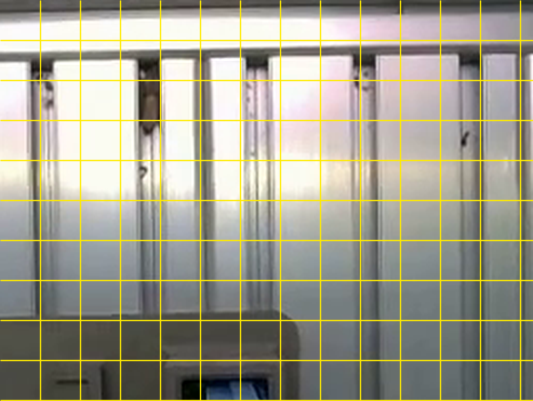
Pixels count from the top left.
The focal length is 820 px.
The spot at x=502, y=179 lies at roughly 319 millimeters from the camera.
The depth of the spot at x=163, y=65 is 311 millimeters.
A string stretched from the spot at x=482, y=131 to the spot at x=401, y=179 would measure 36 millimeters.
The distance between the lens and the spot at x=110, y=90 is 309 millimeters.
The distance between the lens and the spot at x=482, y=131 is 321 millimeters.
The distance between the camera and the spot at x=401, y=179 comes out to 316 millimeters.
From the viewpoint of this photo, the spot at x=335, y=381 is 307 millimeters away.
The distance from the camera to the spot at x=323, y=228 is 312 millimeters.
